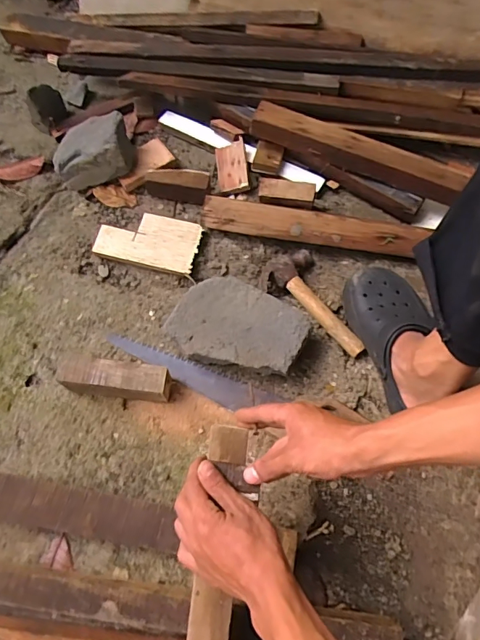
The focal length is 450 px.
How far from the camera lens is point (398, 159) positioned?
767 mm

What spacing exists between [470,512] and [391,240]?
1.420 ft

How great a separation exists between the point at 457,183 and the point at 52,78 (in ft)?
2.73

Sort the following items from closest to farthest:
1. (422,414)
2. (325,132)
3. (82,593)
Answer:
(422,414), (82,593), (325,132)

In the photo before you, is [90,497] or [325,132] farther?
[325,132]

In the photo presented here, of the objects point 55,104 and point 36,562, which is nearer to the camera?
point 36,562

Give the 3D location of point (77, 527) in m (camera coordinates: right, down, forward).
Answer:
(-0.212, 0.270, 0.592)

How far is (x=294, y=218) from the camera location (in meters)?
0.77

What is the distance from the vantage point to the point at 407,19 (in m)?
0.86

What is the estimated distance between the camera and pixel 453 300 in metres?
0.52

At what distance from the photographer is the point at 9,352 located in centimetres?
73.1

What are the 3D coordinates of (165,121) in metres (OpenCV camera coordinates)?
(-0.146, -0.389, 0.889)

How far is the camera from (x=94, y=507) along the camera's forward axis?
0.60 meters

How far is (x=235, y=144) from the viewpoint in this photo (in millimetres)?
841

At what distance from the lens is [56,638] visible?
506 mm

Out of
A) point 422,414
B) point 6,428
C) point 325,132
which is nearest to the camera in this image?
point 422,414

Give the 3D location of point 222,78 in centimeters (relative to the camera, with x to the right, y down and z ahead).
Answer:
(-3.1, -44.6, 83.6)

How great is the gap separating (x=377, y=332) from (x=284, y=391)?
0.544 feet

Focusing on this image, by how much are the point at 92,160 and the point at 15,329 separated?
317 mm

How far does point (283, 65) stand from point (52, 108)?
0.45 m

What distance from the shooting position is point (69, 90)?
36.63 inches

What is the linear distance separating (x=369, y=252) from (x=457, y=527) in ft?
1.47
